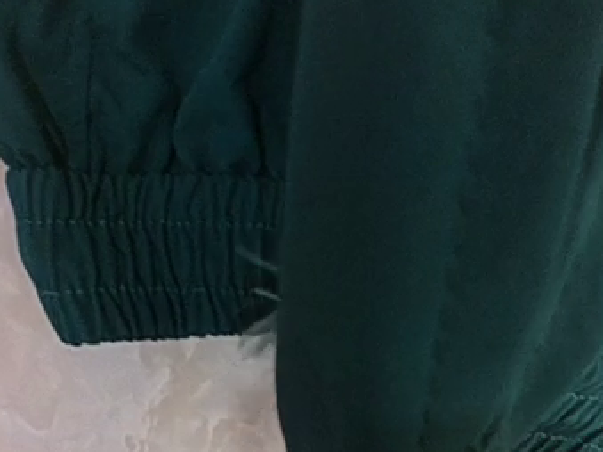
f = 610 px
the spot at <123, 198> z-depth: 159 mm
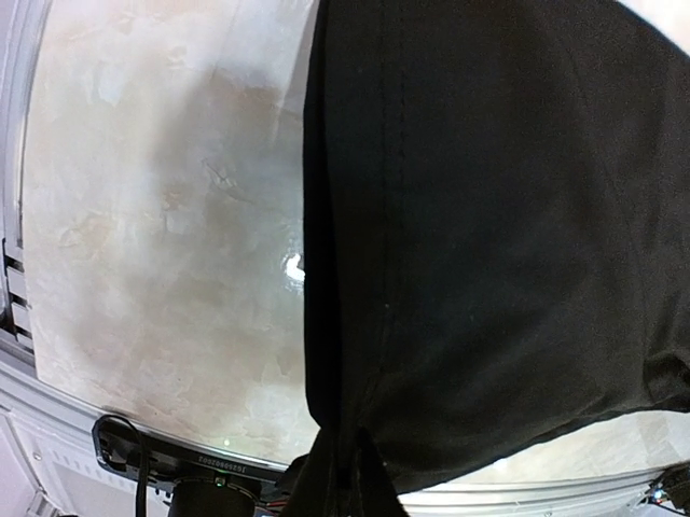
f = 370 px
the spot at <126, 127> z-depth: 126 mm
